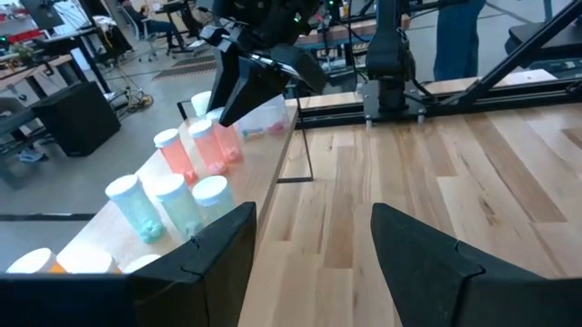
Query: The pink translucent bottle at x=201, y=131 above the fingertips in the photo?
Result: Yes.
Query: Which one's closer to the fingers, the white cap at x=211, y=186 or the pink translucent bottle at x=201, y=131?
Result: The white cap.
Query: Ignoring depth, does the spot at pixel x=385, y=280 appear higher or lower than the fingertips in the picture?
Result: Lower.
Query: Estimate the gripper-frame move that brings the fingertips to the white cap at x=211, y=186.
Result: 7.1 cm left, 3.4 cm down and 10.5 cm forward.
